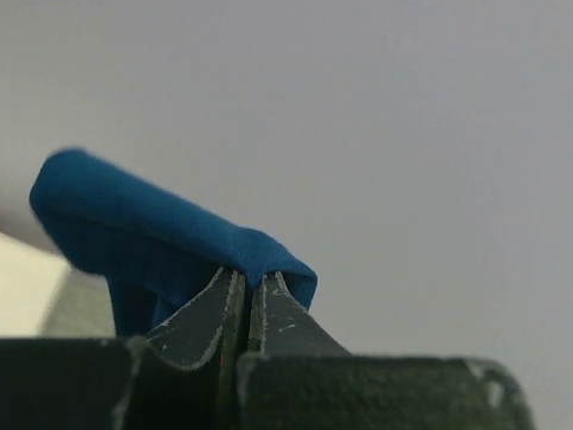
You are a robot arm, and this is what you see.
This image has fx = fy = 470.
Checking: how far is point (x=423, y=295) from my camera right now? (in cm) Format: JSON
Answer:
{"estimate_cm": 48.4}
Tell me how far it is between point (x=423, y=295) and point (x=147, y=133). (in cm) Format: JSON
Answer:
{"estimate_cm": 31.8}
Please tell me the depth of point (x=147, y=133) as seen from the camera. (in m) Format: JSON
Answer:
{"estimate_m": 0.335}
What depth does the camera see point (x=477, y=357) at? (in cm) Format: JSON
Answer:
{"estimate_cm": 59.4}
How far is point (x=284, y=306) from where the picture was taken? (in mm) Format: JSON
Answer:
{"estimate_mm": 99}
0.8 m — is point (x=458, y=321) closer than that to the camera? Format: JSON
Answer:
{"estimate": true}
